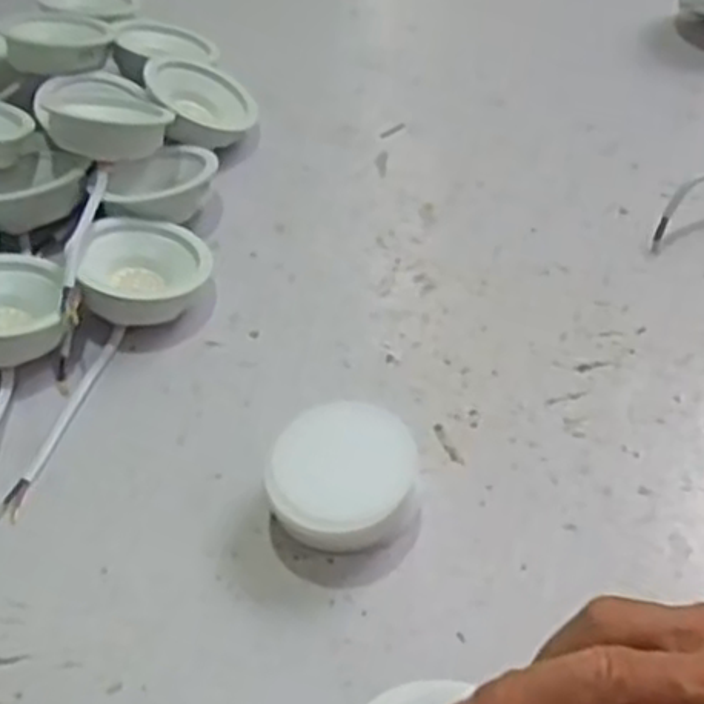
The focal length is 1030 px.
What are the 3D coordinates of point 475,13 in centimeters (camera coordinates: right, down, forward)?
(9.0, -24.5, 72.8)

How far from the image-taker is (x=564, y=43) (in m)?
0.722

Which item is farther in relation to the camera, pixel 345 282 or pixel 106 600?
pixel 345 282

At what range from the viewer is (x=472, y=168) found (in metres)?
0.598

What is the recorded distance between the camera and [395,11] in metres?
0.716

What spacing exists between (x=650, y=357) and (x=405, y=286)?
5.05 inches

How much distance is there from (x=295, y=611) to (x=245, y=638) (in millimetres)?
22

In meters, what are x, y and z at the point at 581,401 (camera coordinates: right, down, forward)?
(0.106, 0.023, 0.481)

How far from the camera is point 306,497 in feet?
1.355

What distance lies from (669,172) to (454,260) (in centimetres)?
14.3

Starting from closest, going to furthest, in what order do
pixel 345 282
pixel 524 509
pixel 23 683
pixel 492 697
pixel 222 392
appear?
pixel 492 697 → pixel 23 683 → pixel 524 509 → pixel 222 392 → pixel 345 282

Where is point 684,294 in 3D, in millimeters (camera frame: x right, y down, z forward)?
(169, -30, 524)

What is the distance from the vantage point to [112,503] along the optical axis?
0.452m

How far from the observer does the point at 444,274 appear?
54.2cm

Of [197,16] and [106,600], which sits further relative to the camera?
[197,16]

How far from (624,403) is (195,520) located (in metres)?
0.201

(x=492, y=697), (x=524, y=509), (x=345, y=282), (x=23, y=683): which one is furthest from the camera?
(x=345, y=282)

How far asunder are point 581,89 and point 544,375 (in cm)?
24.4

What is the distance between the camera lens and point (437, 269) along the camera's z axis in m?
0.544

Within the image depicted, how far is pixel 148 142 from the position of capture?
1.807ft

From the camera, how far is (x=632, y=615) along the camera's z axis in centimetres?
31.7

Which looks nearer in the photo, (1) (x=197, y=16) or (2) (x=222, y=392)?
(2) (x=222, y=392)

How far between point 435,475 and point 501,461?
3.1 centimetres
